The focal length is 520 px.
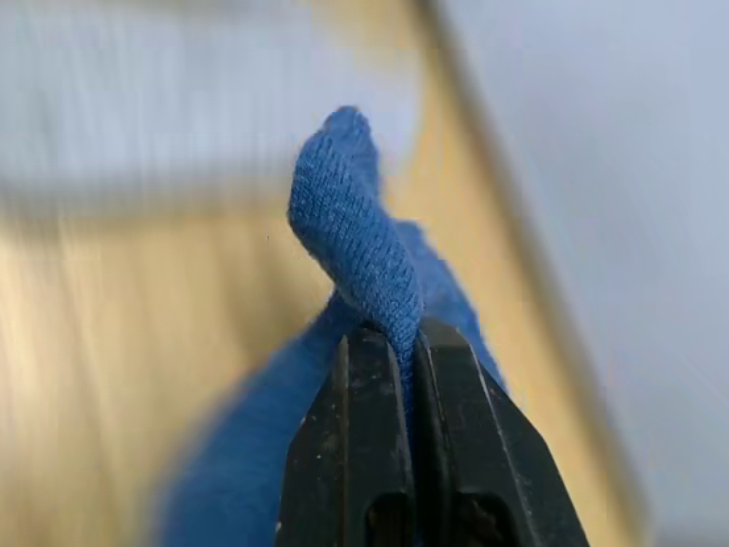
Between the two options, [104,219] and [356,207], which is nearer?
[356,207]

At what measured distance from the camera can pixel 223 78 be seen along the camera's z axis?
0.713 ft

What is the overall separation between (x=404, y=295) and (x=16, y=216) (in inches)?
5.64

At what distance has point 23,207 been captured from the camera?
0.166 meters

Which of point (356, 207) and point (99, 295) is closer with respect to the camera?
point (356, 207)

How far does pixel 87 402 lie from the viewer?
0.515ft

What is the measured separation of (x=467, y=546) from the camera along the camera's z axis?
6.2 cm

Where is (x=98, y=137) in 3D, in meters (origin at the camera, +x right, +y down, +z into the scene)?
(-0.097, -0.049, 0.184)

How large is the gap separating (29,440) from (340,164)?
4.98 inches

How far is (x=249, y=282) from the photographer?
19.5 centimetres

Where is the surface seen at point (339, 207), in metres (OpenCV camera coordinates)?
(-0.005, -0.012, 0.094)

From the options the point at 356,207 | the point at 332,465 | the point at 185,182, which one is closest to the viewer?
the point at 332,465

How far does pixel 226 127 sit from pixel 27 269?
9.2 centimetres

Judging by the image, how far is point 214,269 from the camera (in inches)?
7.50

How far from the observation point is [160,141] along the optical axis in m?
0.195

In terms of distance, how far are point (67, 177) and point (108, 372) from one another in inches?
2.74

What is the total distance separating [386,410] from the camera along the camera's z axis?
6.9 centimetres

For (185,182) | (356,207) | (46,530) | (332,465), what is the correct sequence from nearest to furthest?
1. (332,465)
2. (356,207)
3. (46,530)
4. (185,182)

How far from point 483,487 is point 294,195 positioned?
61mm

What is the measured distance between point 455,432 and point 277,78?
7.97 inches

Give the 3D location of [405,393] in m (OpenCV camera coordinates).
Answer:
(0.006, 0.019, 0.082)

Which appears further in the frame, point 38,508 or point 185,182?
point 185,182

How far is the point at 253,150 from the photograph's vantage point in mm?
213
